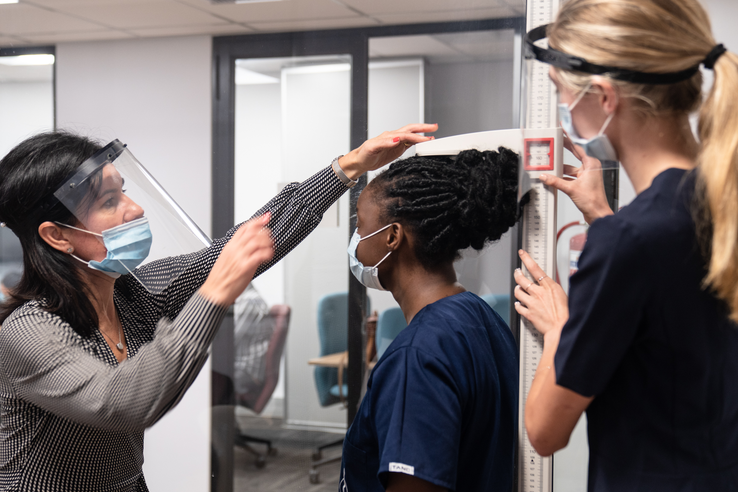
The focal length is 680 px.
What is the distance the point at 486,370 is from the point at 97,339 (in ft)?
2.36

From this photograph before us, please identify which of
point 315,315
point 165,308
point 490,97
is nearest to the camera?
point 165,308

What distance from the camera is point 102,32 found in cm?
248

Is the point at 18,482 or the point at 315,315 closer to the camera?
the point at 18,482

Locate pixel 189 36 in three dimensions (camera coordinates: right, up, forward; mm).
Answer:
(-680, 792, 2626)

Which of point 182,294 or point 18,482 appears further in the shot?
point 182,294

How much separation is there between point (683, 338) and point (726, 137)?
25 cm

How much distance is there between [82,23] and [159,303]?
136cm

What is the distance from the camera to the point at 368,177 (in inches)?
79.8

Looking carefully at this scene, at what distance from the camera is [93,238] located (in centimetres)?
132

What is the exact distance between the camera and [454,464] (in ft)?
3.47

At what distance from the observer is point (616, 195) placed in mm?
1848

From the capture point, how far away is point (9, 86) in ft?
7.25

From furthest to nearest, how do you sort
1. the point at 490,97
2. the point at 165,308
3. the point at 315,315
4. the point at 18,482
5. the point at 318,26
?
the point at 315,315, the point at 318,26, the point at 490,97, the point at 165,308, the point at 18,482

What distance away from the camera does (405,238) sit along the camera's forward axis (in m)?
1.31

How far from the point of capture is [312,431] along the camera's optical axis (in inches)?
102

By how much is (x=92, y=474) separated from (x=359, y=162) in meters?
0.85

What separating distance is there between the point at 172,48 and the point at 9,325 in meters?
1.70

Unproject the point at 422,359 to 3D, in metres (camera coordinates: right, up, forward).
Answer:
(0.09, -0.18, 1.10)

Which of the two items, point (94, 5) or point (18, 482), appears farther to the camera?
point (94, 5)

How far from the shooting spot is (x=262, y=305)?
9.41 ft

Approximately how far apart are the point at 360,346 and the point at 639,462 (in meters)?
1.44

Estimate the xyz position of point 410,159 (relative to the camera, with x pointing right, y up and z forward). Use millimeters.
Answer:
(85, 176, 1385)
